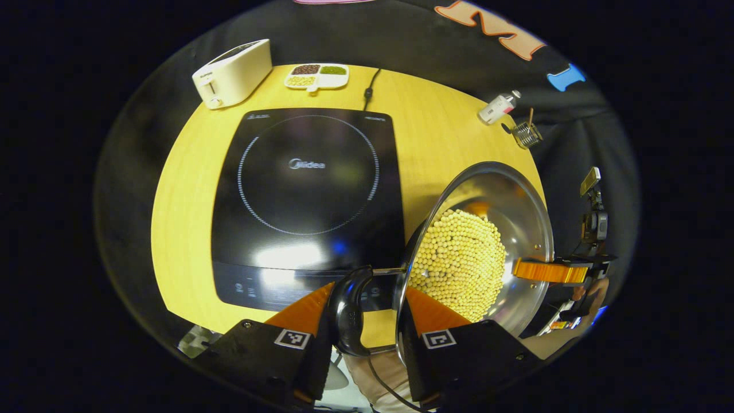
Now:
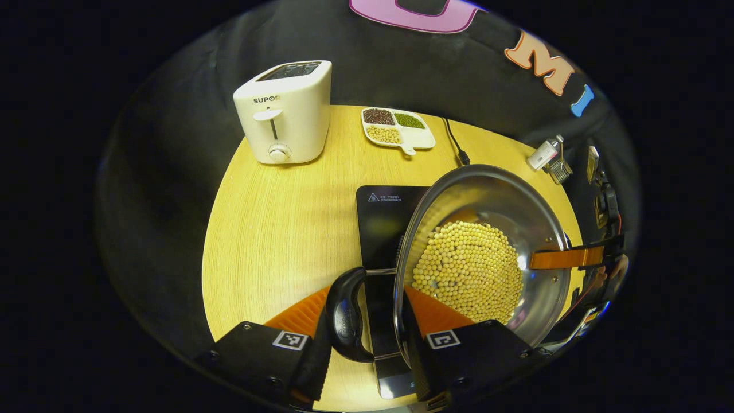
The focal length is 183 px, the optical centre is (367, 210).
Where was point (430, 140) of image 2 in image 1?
[342, 82]
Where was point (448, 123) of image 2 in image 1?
[380, 71]
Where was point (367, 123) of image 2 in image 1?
[292, 74]
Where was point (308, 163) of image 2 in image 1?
[236, 105]
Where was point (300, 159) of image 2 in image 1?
[230, 103]
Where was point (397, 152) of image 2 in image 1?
[305, 92]
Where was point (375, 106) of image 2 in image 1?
[310, 62]
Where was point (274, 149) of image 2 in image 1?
[213, 99]
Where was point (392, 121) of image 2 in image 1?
[315, 72]
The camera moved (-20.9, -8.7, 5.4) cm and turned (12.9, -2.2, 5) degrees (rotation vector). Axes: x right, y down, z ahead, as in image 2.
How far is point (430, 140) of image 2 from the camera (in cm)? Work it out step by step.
Same point in image 1: (342, 82)
Lens distortion: too large to triangulate
Depth by eye ≈ 35.3 cm
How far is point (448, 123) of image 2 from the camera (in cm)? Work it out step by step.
Same point in image 1: (380, 71)
Lens distortion: too large to triangulate
Depth by eye ≈ 42.7 cm
